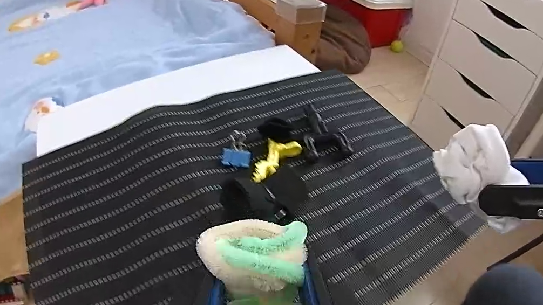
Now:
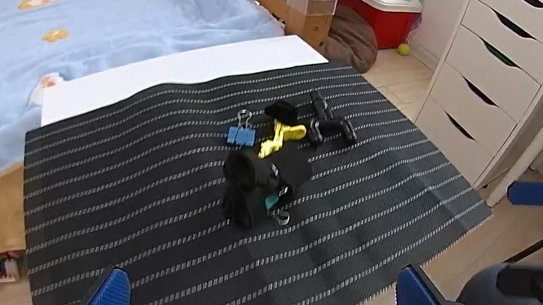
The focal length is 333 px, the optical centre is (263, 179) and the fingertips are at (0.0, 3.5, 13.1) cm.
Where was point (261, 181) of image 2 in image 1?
[257, 206]
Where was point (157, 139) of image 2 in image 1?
[152, 165]
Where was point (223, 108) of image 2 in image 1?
[217, 127]
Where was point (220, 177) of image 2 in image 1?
[217, 202]
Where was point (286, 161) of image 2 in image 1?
[281, 184]
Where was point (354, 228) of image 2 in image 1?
[354, 244]
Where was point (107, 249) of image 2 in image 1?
[110, 280]
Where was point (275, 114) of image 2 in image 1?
[268, 133]
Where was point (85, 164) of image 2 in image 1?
[81, 195]
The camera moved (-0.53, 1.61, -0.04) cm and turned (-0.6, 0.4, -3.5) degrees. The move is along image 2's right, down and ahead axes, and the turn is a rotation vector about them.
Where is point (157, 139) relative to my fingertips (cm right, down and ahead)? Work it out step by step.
In image 1: (152, 165)
Lens distortion: too large to triangulate
Estimated depth ≈ 30.6 cm
Right of the camera ≈ -10.2 cm
Down from the camera ≈ -3.9 cm
From the fingertips = (right, down, depth) - fingertips = (-10.2, -3.9, 30.6) - (0.0, 3.5, 13.1) = (-10.2, -7.4, 17.5) cm
Between the fingers? no
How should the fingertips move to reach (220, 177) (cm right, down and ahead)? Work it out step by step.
In image 1: (217, 202)
Lens distortion: small
Corrected for the turn = (217, 202) rotated by (0.6, -0.4, 3.5) degrees = (213, 196)
Shift in y = 196 - 177 = 19 px
Pixels from centre = 196 - 179 = 17 px
Depth = (focal length × move down - pixels from centre × move ahead) / shift = (333 × 1.61 - 17 × (-0.04)) / 19 = (536.13 - (-0.68)) / 19 = 536.81 / 19 = 28.3 cm
Right of the camera = (x - centre x) × depth / focal length = (220 - 263) × 28.3 / 333 = -3.7 cm
Down from the camera = (y - centre y) × depth / focal length = (177 - 179) × 28.3 / 333 = -0.2 cm
From the fingertips = (right, down, depth) - fingertips = (-3.7, -0.2, 28.3) - (0.0, 3.5, 13.1) = (-3.7, -3.7, 15.2) cm
Between the fingers? no
